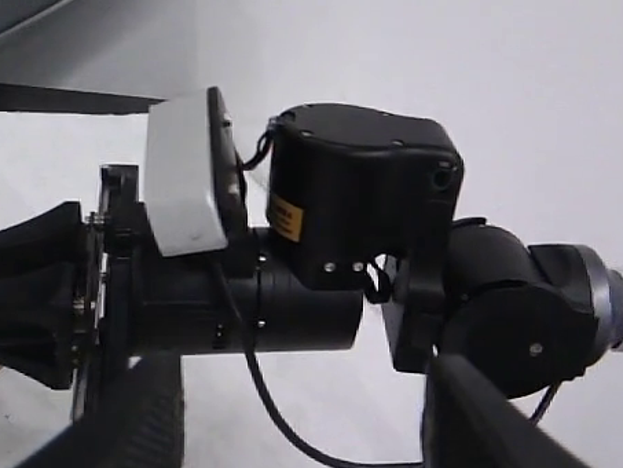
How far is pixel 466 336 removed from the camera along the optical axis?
11.78 inches

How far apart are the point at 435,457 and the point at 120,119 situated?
0.63 meters

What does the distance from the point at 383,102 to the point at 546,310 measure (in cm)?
50.5

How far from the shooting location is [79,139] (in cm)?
59.3

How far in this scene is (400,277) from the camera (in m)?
0.30

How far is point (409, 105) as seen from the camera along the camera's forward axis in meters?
0.76

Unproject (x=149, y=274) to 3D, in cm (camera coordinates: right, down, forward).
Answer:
(-6.4, 1.6, 26.8)

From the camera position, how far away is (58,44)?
2.995 feet

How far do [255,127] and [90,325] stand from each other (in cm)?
59.9

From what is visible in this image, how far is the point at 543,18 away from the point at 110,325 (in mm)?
588

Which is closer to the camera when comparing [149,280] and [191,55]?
[149,280]

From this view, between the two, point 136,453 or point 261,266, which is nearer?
point 136,453

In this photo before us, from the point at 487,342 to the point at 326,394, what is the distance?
0.31 m

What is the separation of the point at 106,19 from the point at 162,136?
2.381 feet

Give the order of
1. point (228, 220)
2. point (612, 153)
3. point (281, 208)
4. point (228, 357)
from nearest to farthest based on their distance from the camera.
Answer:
point (228, 220) → point (281, 208) → point (228, 357) → point (612, 153)

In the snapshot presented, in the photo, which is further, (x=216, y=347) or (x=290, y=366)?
(x=290, y=366)

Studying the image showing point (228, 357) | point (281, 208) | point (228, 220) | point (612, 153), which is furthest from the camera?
point (612, 153)

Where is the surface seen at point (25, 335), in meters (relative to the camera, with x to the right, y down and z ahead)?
(-0.113, 0.040, 0.269)

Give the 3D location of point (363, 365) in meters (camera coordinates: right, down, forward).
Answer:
(0.052, 0.131, 0.688)

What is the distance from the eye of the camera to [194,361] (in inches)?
19.28

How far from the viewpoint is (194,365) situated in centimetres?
48.5

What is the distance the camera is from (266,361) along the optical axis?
1.829 feet

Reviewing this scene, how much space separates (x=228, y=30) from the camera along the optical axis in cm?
82.0
